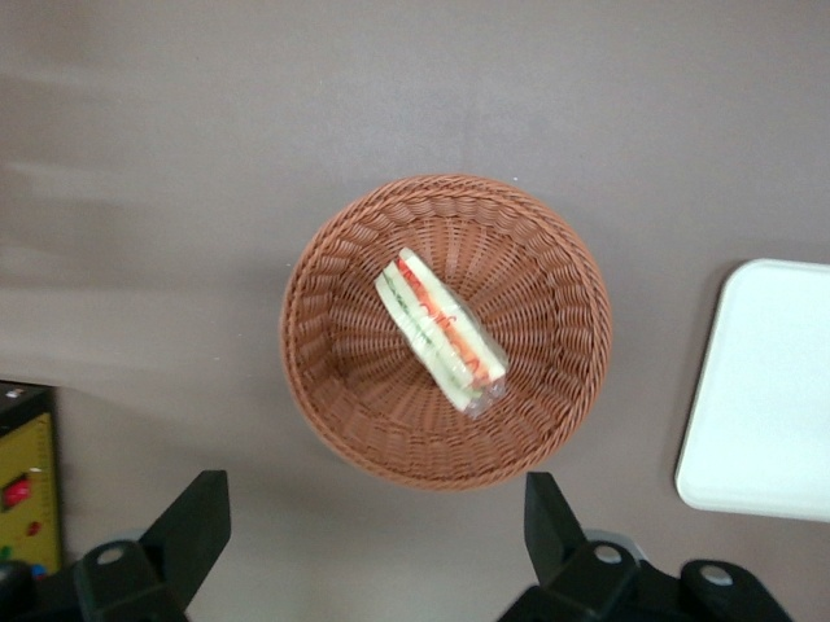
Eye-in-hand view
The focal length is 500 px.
> Determine whether the basket is wider than 200 millimetres.
A) No
B) Yes
B
